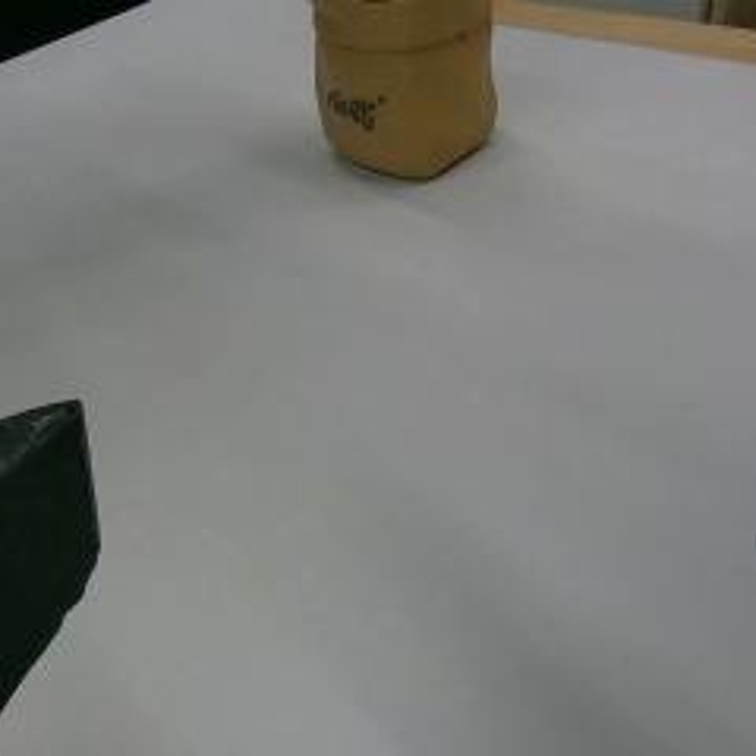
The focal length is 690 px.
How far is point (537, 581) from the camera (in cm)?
16.5
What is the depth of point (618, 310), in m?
0.230
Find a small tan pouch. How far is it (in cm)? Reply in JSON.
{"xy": [404, 96], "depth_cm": 28.3}
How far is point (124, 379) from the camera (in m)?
0.246
